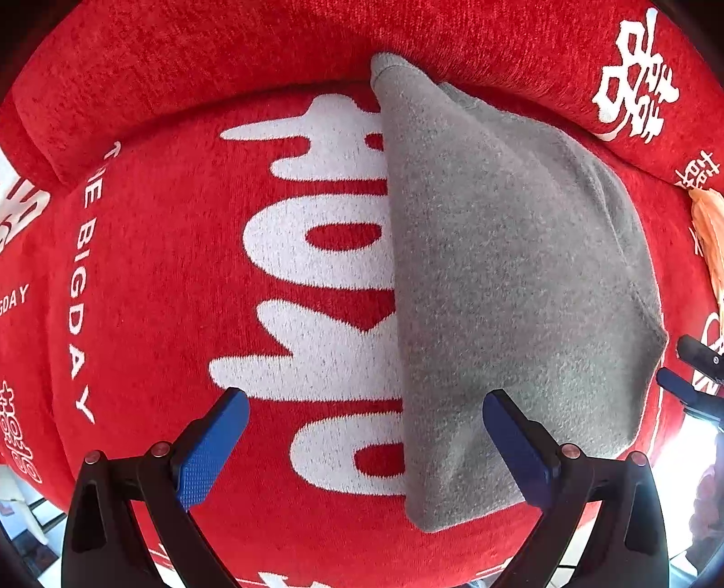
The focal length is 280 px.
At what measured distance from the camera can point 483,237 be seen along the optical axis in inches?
4.48

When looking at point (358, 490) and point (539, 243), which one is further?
point (358, 490)

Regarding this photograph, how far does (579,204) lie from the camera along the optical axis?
131 mm

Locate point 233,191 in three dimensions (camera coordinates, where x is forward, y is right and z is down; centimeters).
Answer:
(16.6, -8.6, -6.9)

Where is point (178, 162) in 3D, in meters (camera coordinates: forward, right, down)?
(0.171, -0.146, -0.107)

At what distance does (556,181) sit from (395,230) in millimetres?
115

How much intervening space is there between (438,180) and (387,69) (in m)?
0.09

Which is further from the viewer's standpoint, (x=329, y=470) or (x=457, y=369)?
(x=329, y=470)

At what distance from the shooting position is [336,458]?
0.445 ft

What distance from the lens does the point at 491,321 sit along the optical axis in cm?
11.1

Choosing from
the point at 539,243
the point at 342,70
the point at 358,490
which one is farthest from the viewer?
the point at 342,70

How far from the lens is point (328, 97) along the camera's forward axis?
184mm

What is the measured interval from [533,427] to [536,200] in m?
0.10

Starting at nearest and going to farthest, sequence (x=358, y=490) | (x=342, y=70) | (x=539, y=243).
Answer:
(x=539, y=243), (x=358, y=490), (x=342, y=70)

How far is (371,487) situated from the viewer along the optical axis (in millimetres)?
134

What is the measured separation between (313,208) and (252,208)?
0.04 metres

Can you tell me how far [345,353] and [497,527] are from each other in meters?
0.18

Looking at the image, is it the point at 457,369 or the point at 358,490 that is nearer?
the point at 457,369

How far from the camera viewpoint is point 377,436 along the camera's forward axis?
0.14 m

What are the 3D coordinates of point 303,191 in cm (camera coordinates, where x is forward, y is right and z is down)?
(16.5, -3.7, -6.5)

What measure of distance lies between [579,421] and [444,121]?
0.17 metres

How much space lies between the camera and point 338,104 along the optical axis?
0.18 m

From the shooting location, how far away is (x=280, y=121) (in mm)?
178
